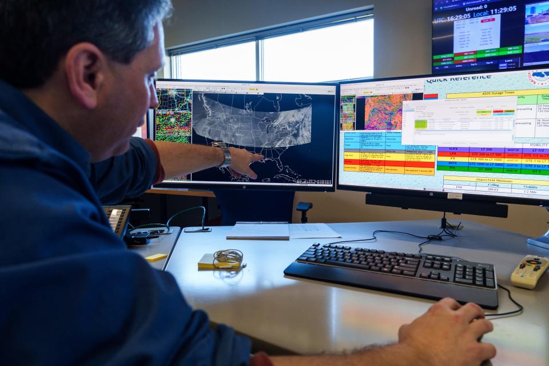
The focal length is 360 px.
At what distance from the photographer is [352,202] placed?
9.19 ft

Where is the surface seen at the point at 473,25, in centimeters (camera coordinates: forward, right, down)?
(222, 124, -98)

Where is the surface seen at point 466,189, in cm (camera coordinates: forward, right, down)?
(114, 61, 2)

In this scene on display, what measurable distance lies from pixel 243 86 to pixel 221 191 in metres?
0.82

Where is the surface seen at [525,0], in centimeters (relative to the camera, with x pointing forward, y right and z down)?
(206, 145, -106)

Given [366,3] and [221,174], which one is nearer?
[221,174]

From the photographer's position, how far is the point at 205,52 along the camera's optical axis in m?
3.79

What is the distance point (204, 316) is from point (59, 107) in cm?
37

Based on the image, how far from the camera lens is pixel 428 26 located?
7.88 feet

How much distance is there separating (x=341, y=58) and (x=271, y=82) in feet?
6.03

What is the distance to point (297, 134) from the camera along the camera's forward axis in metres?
1.35

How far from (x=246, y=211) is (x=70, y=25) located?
158 centimetres

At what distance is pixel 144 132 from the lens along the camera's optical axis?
1409 mm

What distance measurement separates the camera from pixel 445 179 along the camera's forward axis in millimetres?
1167

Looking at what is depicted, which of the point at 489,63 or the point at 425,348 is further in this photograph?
the point at 489,63

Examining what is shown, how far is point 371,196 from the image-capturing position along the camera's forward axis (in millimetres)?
1305

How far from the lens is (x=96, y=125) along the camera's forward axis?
575 millimetres

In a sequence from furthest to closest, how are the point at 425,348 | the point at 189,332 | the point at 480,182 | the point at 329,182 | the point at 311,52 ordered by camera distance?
the point at 311,52 > the point at 329,182 > the point at 480,182 > the point at 425,348 > the point at 189,332

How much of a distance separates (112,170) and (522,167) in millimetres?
1218

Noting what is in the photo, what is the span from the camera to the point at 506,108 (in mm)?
1054

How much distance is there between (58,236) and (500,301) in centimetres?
81

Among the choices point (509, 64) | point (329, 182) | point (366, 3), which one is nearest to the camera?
point (329, 182)

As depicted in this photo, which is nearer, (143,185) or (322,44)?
(143,185)
